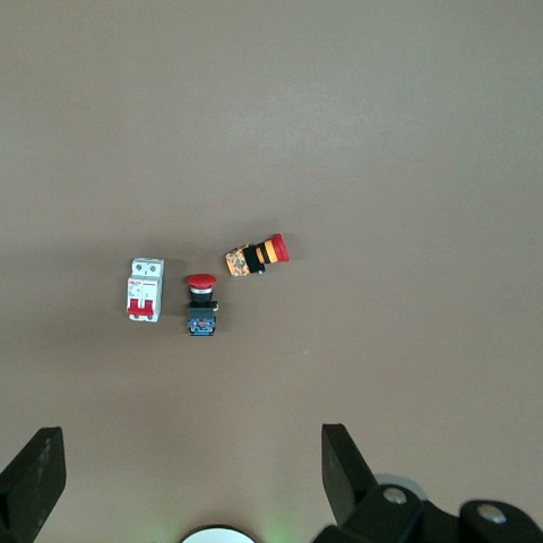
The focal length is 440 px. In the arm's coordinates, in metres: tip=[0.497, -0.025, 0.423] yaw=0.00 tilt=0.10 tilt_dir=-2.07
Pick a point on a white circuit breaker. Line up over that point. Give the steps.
White circuit breaker: at (147, 270)
Spot straight below the gripper: (226, 252)
Offset right in the picture: about -0.097 m
Offset up in the picture: about -0.015 m
Picture right, in the arm's axes = (cos(yaw), sin(yaw)) = (cos(0.00), sin(0.00)) = (1.000, 0.000)
Picture up, in the arm's axes = (-sin(yaw), cos(yaw)) = (0.000, 1.000)
Move = offset right * picture right + offset up * picture up = -0.097 * (1.000, 0.000) + (-0.015) * (0.000, 1.000) = (-0.097, -0.015) m
Goal = tip + move = (0.497, -0.025) + (-0.097, -0.015) = (0.400, -0.040) m
Length of the move = sqrt((-0.097)^2 + (-0.015)^2) = 0.098 m
Lined up before moving (within 0.02 m)? 0.098 >= 0.02, so no
